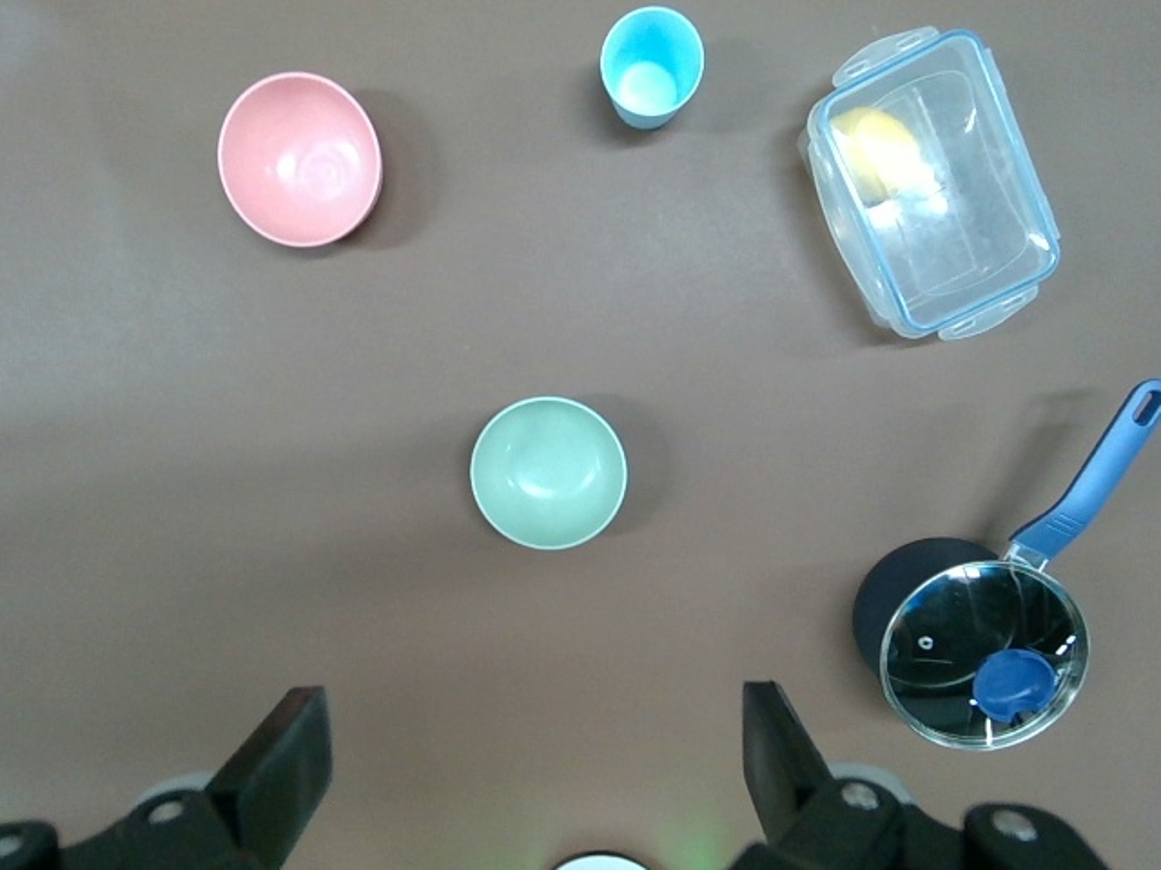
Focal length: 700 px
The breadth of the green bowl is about 0.140 m.
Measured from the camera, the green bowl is 0.654 m away.
